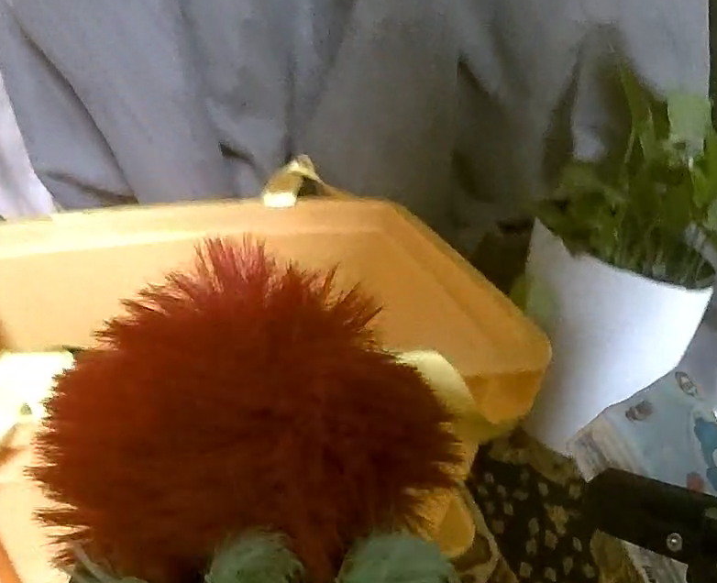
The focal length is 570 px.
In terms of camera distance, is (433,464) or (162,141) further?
(162,141)

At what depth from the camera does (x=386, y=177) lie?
14.96 inches

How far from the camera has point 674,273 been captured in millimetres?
344

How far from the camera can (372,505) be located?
3.40 inches

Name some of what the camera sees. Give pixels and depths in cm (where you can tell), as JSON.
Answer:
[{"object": "orange storage box", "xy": [173, 263]}, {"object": "pack", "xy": [658, 457], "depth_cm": 14.0}]

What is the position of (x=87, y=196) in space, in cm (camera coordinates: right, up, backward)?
(-21.3, 8.1, -41.0)

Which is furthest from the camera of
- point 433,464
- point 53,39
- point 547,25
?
point 547,25

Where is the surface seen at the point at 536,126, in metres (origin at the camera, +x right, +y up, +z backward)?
(0.148, 0.134, -0.430)

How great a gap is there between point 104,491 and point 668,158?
33.7cm

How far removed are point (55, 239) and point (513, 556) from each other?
33.5cm

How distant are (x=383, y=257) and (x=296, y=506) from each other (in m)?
0.292

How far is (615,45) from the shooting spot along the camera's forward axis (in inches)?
13.72

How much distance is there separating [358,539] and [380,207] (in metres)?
0.307

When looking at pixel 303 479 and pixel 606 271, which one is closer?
pixel 303 479

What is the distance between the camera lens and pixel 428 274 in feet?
1.029

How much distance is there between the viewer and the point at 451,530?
29.2cm

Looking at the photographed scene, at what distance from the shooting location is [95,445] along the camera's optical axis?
0.260 ft

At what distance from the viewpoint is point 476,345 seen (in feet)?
0.877
